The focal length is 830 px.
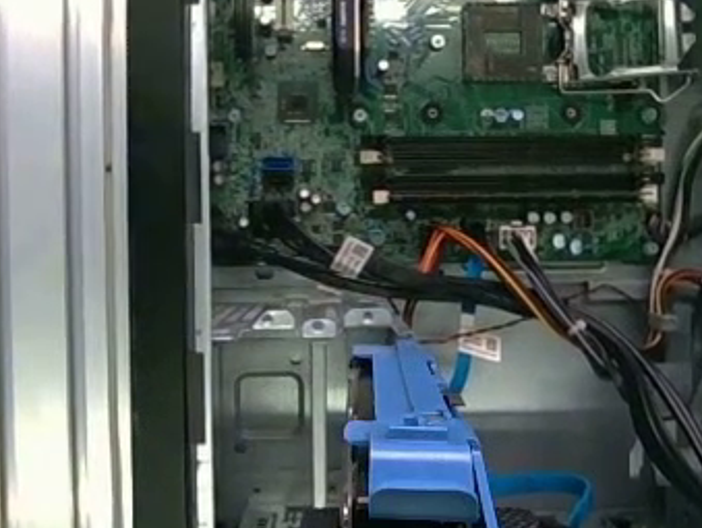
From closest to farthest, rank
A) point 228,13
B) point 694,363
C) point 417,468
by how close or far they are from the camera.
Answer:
1. point 417,468
2. point 694,363
3. point 228,13

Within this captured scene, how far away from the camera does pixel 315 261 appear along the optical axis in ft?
1.24

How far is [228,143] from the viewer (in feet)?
1.41

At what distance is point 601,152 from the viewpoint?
0.43m

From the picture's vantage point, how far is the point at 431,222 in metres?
0.43

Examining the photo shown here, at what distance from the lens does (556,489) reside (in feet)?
1.49

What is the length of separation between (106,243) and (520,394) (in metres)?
0.24

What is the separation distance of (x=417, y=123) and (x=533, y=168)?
6.6cm

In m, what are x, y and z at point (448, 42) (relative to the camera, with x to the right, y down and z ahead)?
(0.052, -0.119, 0.436)

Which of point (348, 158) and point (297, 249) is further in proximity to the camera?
point (348, 158)

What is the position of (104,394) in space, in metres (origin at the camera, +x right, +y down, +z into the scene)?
(-0.134, 0.071, 0.453)

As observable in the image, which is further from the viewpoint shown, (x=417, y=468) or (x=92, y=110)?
(x=92, y=110)

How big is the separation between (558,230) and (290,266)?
15.1 centimetres

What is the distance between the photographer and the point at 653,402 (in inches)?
14.06

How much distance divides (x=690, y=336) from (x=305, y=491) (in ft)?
0.71

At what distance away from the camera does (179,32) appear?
0.906 ft

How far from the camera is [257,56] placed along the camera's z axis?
1.416 feet

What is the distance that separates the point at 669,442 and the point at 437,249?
135 mm

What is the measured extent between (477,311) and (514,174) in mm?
81

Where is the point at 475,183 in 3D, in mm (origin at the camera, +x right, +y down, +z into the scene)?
(65, -43, 431)

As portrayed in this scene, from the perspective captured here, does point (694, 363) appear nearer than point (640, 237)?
Yes

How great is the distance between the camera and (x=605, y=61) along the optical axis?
438mm

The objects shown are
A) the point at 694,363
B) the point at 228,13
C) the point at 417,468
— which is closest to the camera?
the point at 417,468
